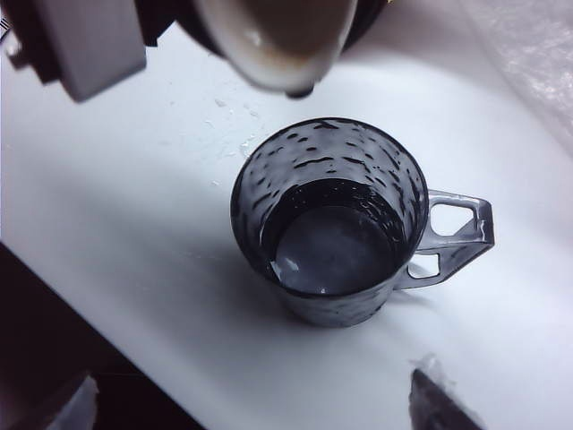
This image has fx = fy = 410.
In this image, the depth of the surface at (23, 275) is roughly 27.1 centimeters.
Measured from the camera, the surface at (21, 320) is 26.0 centimeters away.
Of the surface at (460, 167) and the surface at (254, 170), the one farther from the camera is the surface at (460, 167).
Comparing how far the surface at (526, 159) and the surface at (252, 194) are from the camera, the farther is the surface at (526, 159).
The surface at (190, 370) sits 23.4 centimeters from the camera.
